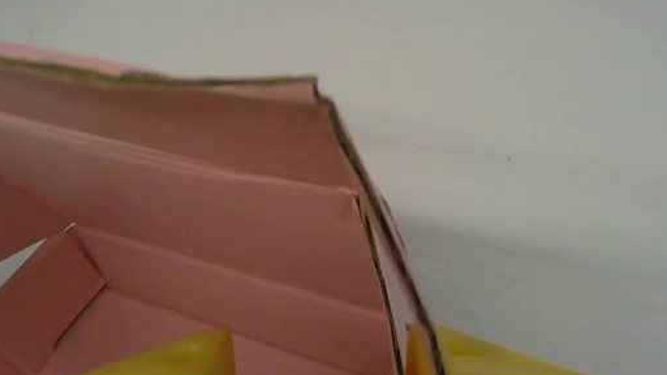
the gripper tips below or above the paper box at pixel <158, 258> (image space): below
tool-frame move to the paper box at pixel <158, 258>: 5.4 centimeters left, 3.6 centimeters down, 7.3 centimeters forward
